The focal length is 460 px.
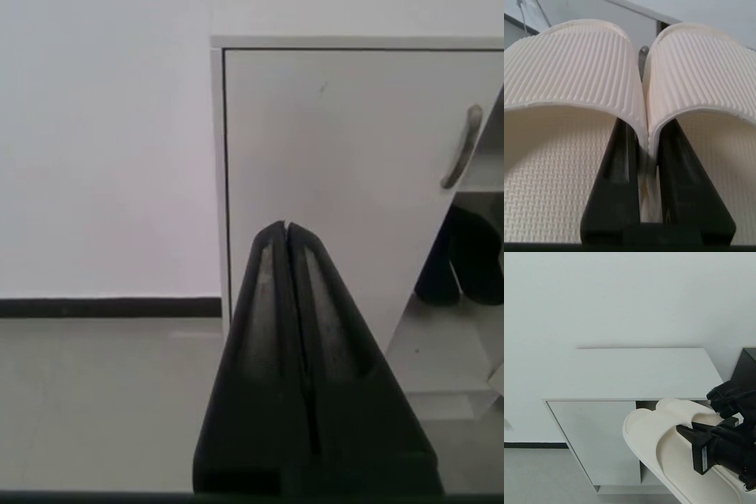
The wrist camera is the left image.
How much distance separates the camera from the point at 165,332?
3.807ft

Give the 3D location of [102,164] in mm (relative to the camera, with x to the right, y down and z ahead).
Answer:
(-278, -163, 847)

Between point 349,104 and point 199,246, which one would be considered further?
point 199,246

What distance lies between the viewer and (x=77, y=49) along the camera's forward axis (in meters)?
0.698

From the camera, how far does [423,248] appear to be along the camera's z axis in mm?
594

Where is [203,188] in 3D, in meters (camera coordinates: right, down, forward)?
(-0.095, -0.124, 0.892)

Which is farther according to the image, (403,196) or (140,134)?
(140,134)

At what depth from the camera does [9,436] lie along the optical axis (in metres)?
0.986

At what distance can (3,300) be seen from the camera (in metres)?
1.125

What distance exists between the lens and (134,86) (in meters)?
0.737

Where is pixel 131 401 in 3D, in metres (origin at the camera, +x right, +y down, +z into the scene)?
(-0.280, 0.343, 1.043)

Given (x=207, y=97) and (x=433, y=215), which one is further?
(x=207, y=97)

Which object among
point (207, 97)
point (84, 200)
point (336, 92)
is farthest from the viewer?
point (84, 200)

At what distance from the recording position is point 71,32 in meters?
0.682

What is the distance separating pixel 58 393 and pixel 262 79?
92.9cm

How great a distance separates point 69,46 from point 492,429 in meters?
1.142

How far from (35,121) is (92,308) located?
52.5 cm

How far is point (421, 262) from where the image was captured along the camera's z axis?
24.28 inches

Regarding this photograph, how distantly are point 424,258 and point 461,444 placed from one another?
2.035ft

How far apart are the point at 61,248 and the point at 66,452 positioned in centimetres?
44.1

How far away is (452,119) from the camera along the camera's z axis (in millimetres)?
453

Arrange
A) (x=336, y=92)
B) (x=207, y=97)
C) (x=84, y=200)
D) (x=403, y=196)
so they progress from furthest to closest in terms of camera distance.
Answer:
(x=84, y=200) → (x=207, y=97) → (x=403, y=196) → (x=336, y=92)

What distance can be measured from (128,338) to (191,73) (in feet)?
2.261
